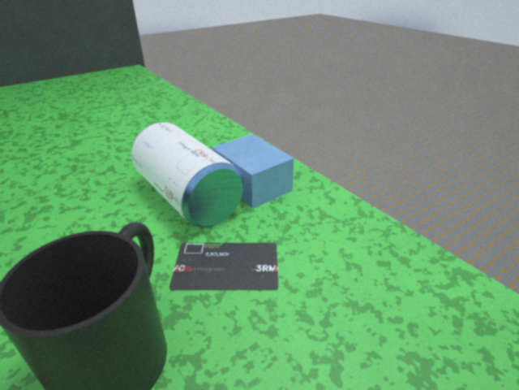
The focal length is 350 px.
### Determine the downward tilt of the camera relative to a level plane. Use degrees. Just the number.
35

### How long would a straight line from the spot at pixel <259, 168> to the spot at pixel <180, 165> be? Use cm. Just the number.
7.8

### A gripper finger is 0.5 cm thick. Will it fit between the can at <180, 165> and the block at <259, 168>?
Yes

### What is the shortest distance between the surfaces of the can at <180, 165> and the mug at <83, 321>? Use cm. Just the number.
4.9

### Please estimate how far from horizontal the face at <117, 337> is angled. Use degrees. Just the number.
90

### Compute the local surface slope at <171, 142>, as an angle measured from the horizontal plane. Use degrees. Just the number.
12

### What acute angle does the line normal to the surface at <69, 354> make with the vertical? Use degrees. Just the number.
90

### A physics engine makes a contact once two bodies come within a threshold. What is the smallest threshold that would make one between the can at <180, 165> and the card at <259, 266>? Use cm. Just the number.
1.5

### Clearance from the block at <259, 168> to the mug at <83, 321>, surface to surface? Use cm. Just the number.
11.7

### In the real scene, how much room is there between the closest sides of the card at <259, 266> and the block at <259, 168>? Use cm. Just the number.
5.1

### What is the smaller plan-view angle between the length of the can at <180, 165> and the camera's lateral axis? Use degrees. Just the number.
52

